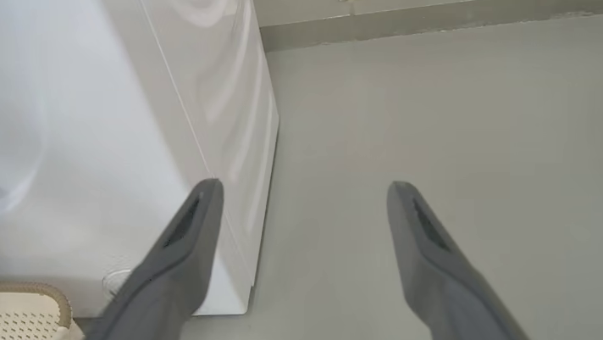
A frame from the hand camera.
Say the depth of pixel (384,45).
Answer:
0.988 metres
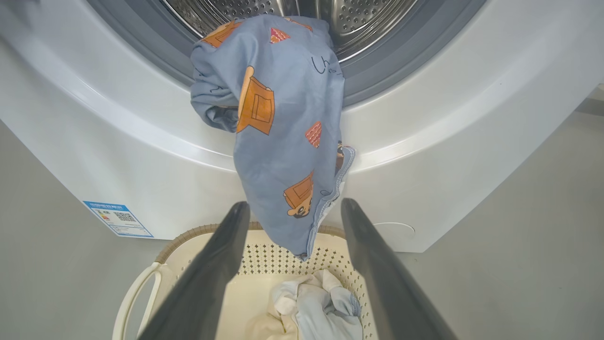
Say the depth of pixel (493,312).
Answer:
0.390 metres
